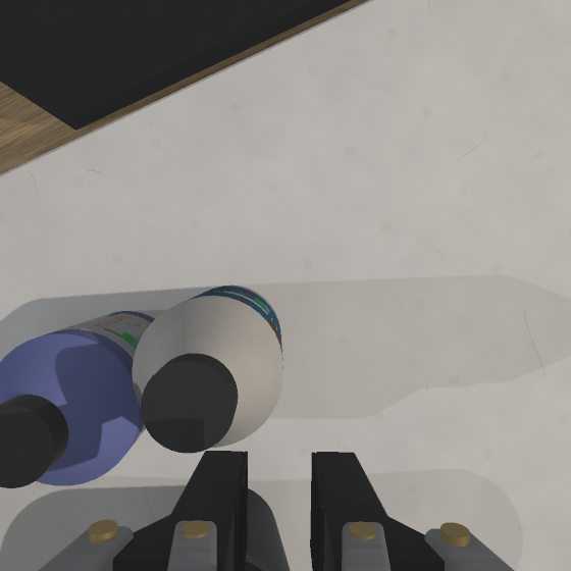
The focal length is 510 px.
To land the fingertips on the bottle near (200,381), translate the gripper 2.5cm to the left, 1.9cm up and 3.9cm forward.
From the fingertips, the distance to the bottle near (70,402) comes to 11.0cm.
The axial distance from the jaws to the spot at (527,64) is 19.9cm.
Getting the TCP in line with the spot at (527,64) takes 15.3cm to the right and 17.6cm up.
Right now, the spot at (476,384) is 23.3cm from the gripper tips.
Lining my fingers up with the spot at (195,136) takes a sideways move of 5.2cm to the left.
